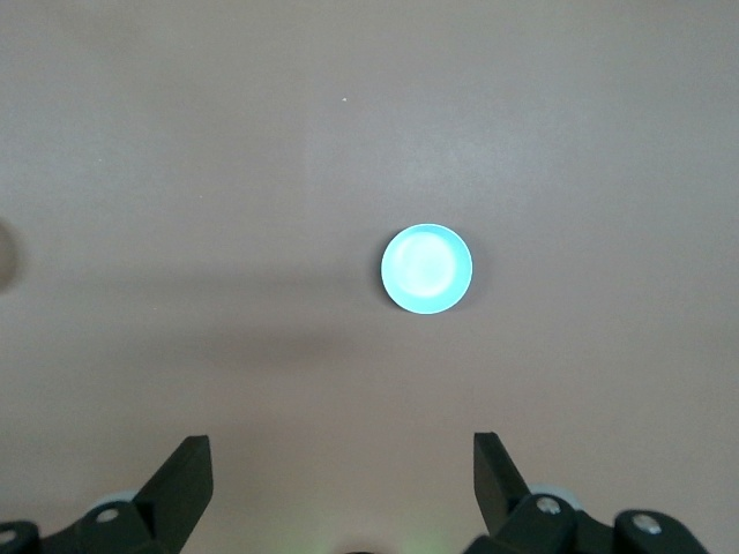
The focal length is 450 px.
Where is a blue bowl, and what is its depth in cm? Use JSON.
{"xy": [426, 269], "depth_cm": 60.4}
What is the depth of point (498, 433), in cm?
66.5
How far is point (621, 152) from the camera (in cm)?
59.7
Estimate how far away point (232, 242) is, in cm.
62.3
